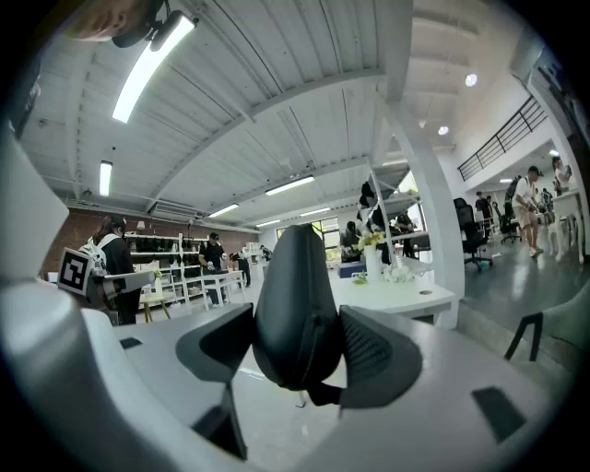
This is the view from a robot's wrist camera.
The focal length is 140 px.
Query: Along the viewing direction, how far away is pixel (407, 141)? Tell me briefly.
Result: Its depth is about 108 cm.
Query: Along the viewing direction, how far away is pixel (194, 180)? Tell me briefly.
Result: Its depth is about 272 cm.
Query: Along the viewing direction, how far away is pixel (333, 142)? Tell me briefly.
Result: Its depth is about 235 cm.
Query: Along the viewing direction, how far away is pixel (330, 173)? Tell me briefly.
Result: Its depth is about 315 cm.
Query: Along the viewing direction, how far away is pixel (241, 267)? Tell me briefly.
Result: Its depth is about 481 cm.
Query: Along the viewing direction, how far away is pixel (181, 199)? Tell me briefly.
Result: Its depth is about 333 cm.
